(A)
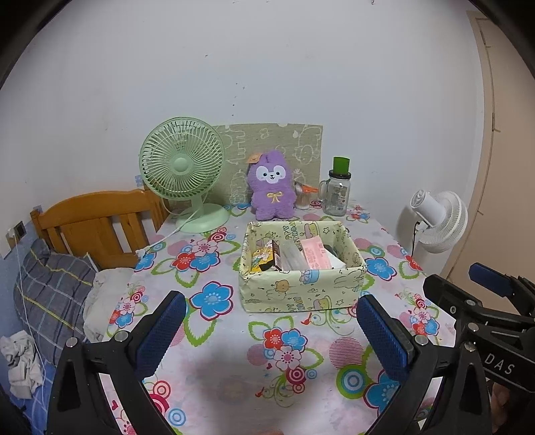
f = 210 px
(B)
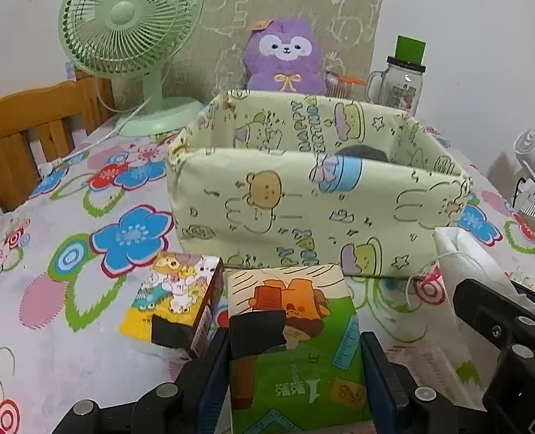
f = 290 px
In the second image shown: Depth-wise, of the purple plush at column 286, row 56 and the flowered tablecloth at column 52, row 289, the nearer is the flowered tablecloth.
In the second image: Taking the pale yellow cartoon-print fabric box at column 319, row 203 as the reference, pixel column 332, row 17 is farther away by 12.4 inches.
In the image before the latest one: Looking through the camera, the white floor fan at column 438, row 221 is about 25.0 inches away.
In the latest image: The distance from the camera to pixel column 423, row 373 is 5.9 inches.
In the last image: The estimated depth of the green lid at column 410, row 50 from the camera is 16.0 inches.
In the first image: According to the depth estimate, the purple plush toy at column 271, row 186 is 23.5 inches from the camera.
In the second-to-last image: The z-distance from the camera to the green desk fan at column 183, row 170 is 16.9 inches.
